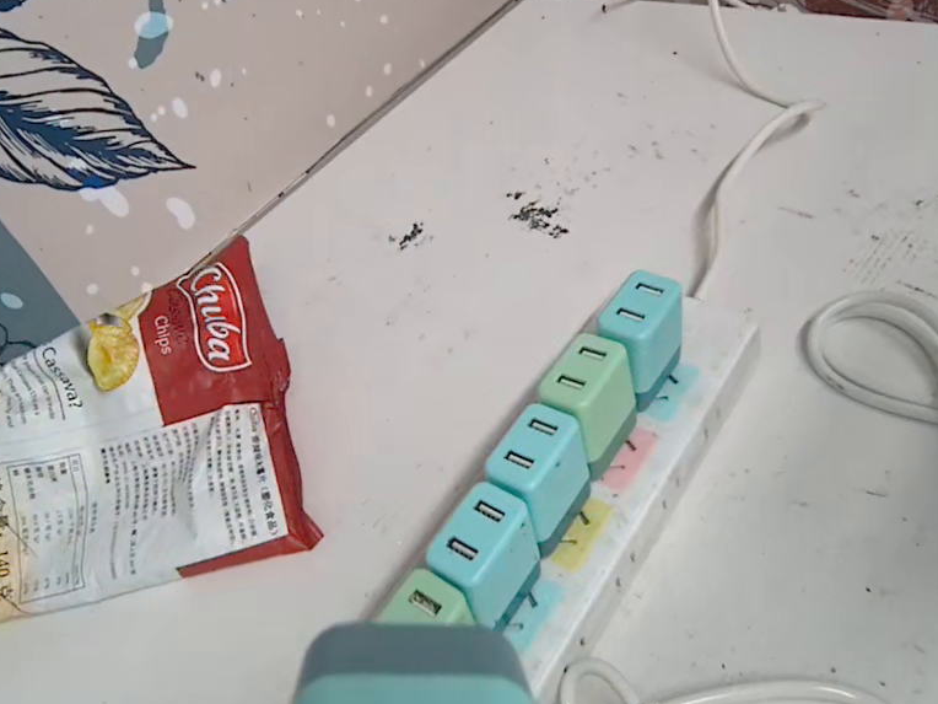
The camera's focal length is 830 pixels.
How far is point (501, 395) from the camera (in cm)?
46.4
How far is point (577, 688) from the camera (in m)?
0.34
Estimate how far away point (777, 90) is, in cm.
58.9
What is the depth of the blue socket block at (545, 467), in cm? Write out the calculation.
Physical size: about 4.5 cm
Opposite edges: (515, 425), (576, 512)
Size in pixels = sqrt((576 - 515)^2 + (512 - 425)^2) = 106 px
Distance from the camera = focal length * physical size / size in pixels = 830 * 4.5 / 106 = 35.2 cm
